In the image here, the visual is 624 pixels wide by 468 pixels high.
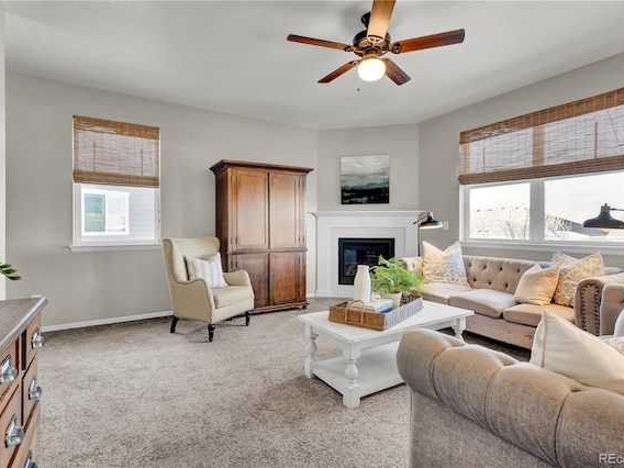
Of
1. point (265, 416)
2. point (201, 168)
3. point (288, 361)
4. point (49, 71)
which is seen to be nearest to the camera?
point (265, 416)

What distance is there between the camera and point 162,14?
2.55 metres

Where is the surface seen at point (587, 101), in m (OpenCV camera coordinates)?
(2.76, -1.32, 3.27)

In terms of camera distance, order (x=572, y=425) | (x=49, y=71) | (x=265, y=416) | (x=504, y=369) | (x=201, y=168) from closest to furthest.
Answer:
(x=572, y=425) < (x=504, y=369) < (x=265, y=416) < (x=49, y=71) < (x=201, y=168)

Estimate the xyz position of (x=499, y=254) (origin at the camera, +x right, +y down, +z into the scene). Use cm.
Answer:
(235, 26, 411)

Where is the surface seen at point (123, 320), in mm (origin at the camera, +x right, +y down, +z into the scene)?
(-2291, 1051, 4091)

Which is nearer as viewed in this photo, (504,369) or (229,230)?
(504,369)

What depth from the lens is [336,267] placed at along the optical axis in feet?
17.9

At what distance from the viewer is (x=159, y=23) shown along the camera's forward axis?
8.71ft

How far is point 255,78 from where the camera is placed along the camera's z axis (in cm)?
361

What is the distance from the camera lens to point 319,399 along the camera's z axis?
222 cm

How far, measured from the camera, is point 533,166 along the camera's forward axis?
3.74 metres

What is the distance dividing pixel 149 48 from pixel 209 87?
87 cm

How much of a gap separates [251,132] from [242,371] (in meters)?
3.47

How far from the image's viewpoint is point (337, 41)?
2.89 meters

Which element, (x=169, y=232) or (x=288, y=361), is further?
(x=169, y=232)

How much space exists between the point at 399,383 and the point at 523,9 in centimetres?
289

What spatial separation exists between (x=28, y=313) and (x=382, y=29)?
7.76ft

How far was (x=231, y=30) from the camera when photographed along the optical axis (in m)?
2.74

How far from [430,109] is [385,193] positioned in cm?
139

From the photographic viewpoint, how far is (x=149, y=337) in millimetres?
3498

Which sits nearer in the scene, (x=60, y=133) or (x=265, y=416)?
(x=265, y=416)

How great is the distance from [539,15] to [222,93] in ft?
10.5
